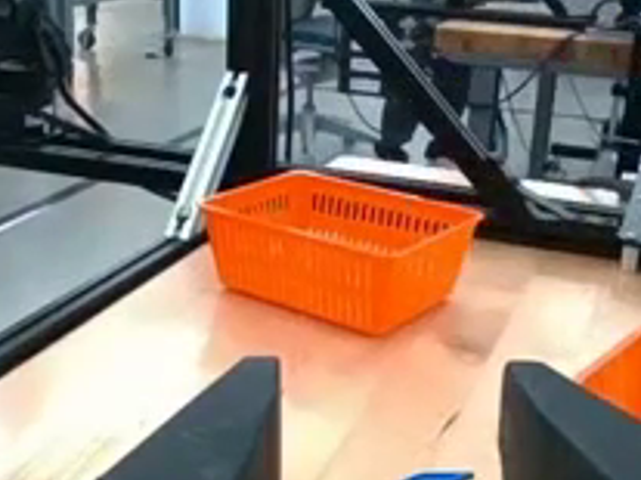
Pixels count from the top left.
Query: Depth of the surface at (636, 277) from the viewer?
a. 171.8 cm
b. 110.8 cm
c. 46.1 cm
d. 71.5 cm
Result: d
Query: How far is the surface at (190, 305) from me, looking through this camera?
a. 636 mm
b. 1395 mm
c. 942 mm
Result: a
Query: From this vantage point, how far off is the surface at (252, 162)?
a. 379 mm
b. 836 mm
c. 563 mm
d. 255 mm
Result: b
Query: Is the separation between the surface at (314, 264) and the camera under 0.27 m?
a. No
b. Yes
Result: a
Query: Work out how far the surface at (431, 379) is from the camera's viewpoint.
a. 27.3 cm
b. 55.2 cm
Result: b
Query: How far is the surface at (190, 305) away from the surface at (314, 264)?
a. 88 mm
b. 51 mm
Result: a
